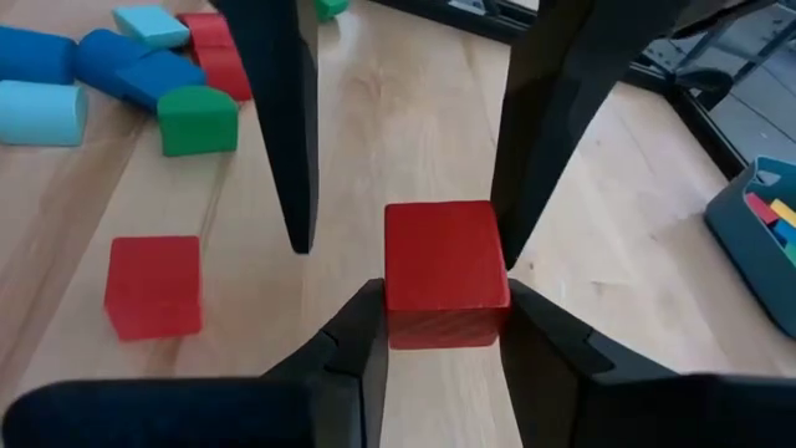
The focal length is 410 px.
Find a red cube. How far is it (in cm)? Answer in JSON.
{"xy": [153, 290], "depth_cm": 14.4}
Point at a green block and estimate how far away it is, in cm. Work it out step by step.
Position in the image: (197, 110)
Edge pixels: (195, 86), (201, 152)
Span in the image = √((201 − 195)² + (152 − 86)²) = 66 px
Physical span ≈ 3.4 cm
Depth = focal length × physical span ÷ span in the image = 410 × 3.4 ÷ 66 = 21.1 cm
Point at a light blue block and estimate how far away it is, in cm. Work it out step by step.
Position in the image: (42, 107)
Edge pixels: (44, 83), (44, 144)
Span in the image = 144 − 83 = 61 px
Physical span ≈ 2.9 cm
Depth = focal length × physical span ÷ span in the image = 410 × 2.9 ÷ 61 = 19.5 cm
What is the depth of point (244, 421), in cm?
3.7
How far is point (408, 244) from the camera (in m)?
0.103
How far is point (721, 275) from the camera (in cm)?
32.5
